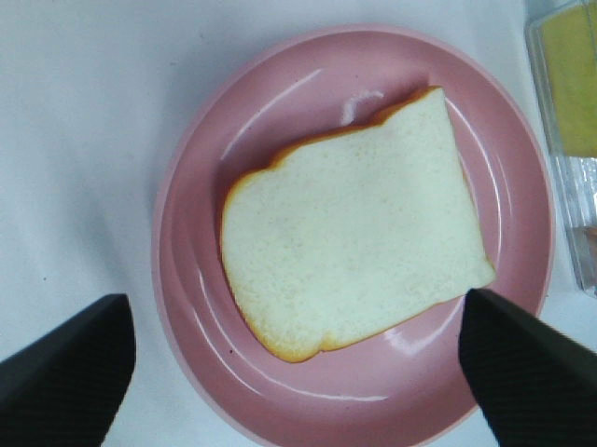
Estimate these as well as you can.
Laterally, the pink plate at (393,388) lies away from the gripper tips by 6 cm right.
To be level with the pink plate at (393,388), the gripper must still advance 10 cm.
